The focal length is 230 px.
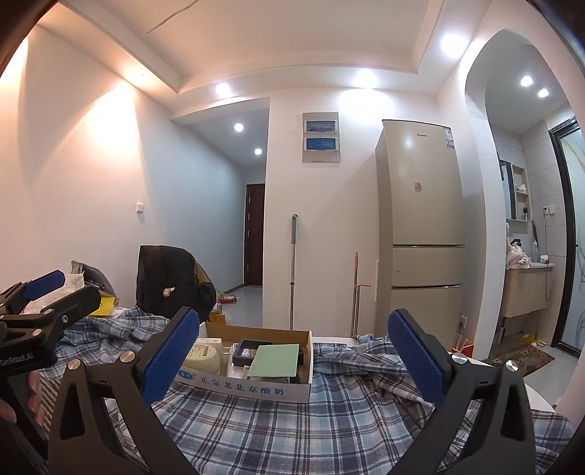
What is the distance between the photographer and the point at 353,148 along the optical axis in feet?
5.693

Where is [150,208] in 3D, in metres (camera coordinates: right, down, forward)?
(-1.488, -0.373, 2.016)

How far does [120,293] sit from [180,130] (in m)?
2.052

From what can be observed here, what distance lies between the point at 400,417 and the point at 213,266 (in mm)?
3518

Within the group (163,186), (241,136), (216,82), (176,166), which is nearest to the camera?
(216,82)

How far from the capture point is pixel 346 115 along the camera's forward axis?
5.734 ft

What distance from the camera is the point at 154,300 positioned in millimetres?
1405

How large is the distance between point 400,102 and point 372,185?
0.966 metres

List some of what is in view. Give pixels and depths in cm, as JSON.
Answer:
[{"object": "black framed case", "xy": [248, 353], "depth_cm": 36.6}, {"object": "blue plaid cloth", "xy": [293, 431], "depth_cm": 20.2}, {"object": "beige fridge", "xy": [426, 227], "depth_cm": 117.0}, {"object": "round cream tin", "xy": [203, 355], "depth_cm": 30.2}, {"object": "flat green card", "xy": [277, 361], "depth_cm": 30.8}, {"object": "white cardboard box", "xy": [248, 388], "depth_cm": 26.6}]

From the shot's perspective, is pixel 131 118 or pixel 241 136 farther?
pixel 241 136

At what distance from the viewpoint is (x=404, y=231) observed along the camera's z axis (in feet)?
3.943

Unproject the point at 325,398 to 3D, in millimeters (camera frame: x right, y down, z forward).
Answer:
(49, 227, 272)

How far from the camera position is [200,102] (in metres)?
1.984

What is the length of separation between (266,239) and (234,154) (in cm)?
251.1

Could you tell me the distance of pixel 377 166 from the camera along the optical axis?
1.609m

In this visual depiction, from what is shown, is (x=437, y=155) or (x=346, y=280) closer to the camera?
(x=437, y=155)

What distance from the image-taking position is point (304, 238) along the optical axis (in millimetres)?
1804

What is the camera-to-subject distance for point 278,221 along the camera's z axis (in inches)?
72.77
